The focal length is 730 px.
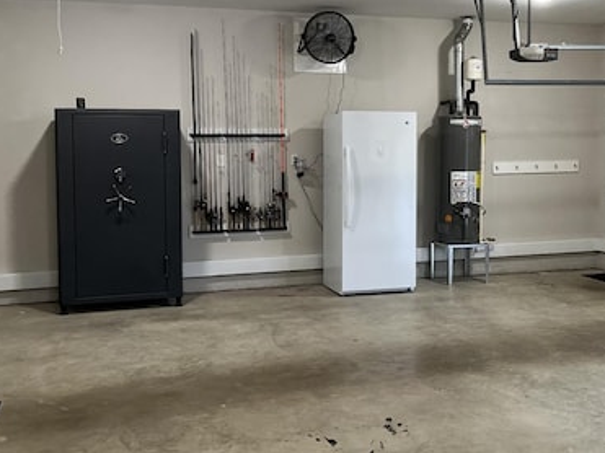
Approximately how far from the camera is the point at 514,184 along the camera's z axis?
8083 millimetres

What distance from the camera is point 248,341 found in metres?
5.60

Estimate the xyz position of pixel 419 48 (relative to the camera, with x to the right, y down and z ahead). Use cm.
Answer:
(127, -193, 768)

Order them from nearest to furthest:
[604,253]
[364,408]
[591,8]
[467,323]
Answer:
[364,408]
[467,323]
[591,8]
[604,253]

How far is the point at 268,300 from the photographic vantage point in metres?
6.99

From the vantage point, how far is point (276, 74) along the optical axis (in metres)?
7.39

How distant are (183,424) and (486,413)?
164 centimetres

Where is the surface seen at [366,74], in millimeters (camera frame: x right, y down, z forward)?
(676, -1620, 7605)

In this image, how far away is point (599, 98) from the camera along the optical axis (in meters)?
8.16

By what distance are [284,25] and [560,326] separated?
13.1 feet

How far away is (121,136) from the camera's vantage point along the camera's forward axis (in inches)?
260

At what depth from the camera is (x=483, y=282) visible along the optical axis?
7.61 meters

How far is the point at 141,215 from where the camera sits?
6.70 m

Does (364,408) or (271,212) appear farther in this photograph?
(271,212)

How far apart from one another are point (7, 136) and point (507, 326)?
481 centimetres

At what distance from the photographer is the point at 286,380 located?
4.66 metres

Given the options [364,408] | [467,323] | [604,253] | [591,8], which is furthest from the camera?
[604,253]

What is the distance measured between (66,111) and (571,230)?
5596 mm

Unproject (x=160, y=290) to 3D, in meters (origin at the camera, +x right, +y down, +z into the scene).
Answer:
(-1.27, 0.58, 6.83)

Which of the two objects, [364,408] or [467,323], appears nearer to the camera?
[364,408]

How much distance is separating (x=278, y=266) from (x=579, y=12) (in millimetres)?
4111

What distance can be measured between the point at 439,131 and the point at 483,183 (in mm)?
910

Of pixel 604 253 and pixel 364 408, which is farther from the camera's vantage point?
pixel 604 253
